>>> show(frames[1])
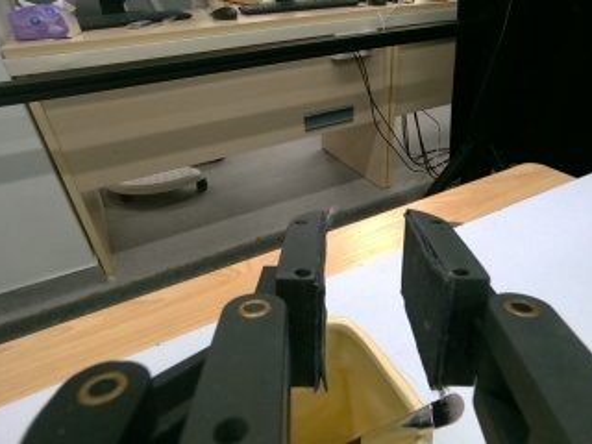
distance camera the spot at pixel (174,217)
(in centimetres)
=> 174 cm
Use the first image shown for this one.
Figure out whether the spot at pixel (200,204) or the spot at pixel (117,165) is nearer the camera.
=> the spot at pixel (117,165)
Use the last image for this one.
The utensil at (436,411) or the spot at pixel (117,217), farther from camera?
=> the spot at pixel (117,217)
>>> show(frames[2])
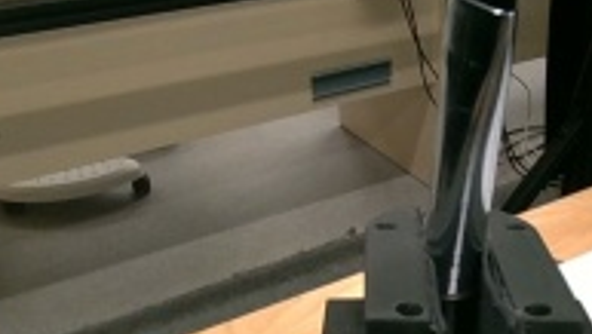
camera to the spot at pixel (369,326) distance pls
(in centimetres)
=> 8 cm
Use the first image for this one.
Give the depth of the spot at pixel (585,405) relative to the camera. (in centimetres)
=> 5 cm
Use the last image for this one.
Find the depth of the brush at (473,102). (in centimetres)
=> 9 cm
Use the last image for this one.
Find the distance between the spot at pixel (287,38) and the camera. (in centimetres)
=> 149 cm
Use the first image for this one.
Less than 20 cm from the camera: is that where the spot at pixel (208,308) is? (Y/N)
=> N
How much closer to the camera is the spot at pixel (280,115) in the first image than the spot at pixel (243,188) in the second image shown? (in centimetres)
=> 49 cm
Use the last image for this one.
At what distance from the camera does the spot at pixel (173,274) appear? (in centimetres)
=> 159 cm
